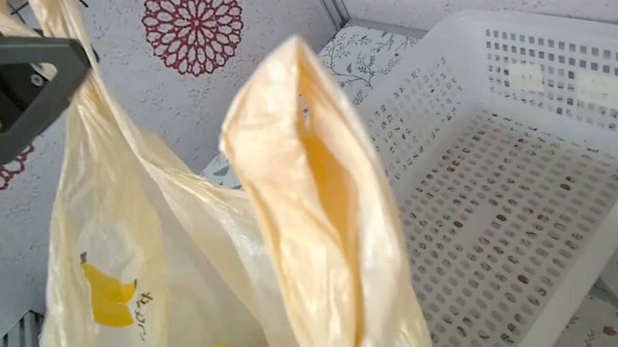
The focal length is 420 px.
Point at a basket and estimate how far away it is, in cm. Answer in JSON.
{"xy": [531, 117], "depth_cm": 47.5}
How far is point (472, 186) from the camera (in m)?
0.453
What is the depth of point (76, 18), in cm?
21.7
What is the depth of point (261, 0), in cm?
78.1
